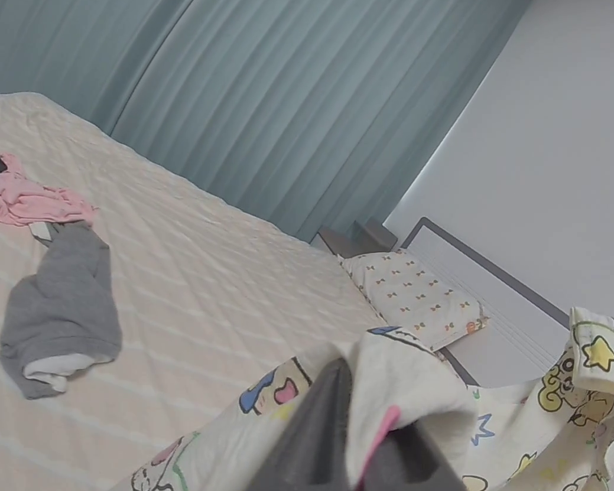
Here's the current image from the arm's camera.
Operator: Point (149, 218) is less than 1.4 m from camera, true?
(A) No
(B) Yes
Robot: (B) Yes
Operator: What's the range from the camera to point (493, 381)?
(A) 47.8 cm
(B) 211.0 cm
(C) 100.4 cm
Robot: (C) 100.4 cm
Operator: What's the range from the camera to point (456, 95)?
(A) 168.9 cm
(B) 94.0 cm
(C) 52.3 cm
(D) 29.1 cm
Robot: (A) 168.9 cm
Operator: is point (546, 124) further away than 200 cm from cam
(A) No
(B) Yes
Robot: (A) No
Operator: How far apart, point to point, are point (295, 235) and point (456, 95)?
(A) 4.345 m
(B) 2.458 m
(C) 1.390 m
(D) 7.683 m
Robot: (C) 1.390 m
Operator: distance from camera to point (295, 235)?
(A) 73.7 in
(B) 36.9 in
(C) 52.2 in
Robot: (A) 73.7 in
